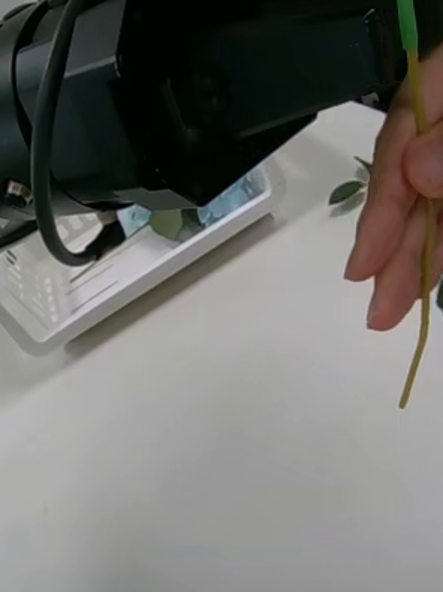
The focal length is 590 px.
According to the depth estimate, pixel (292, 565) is 40.2 centimetres from the camera.
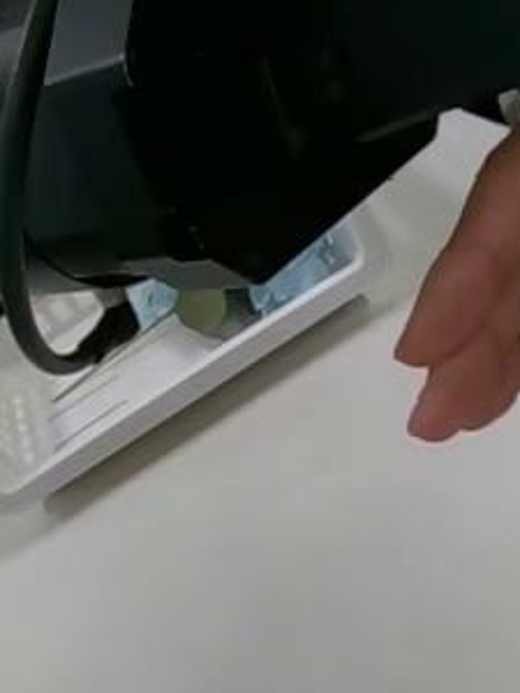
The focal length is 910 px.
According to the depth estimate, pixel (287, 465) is 61.6 centimetres from the camera.
